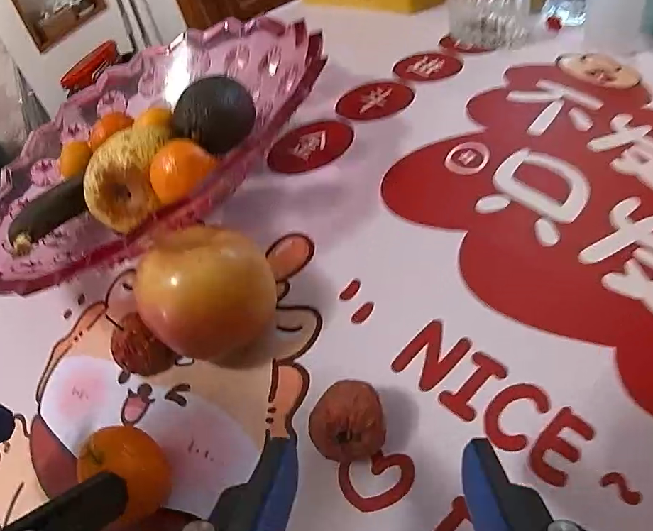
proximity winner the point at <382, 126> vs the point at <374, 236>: point at <374, 236>
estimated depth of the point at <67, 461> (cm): 19.3
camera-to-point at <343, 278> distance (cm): 22.0
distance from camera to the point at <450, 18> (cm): 36.2
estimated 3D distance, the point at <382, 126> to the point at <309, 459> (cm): 22.2
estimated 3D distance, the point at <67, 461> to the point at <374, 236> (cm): 21.3
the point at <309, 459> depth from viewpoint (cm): 16.8
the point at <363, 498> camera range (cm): 15.3
